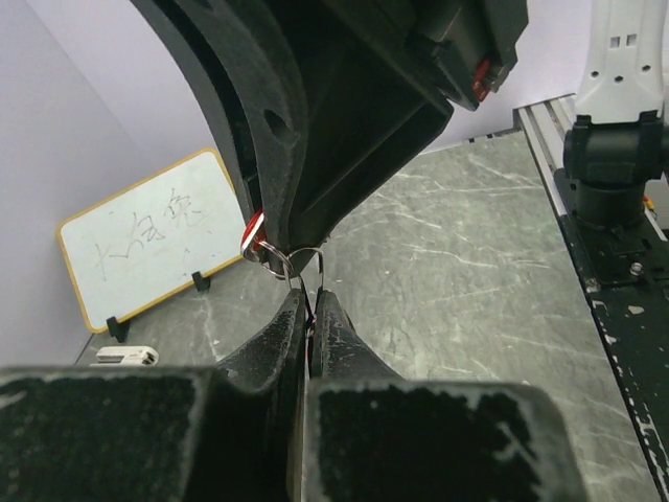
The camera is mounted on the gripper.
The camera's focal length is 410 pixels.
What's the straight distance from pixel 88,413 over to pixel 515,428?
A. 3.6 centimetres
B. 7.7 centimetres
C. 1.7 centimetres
A
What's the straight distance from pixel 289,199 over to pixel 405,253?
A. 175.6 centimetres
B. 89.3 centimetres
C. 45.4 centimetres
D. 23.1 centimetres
C
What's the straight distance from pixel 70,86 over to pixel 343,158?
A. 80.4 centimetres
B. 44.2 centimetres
A
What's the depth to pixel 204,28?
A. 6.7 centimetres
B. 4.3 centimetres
A
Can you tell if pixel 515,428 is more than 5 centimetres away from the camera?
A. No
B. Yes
A
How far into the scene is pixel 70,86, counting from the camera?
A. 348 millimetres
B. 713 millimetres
B
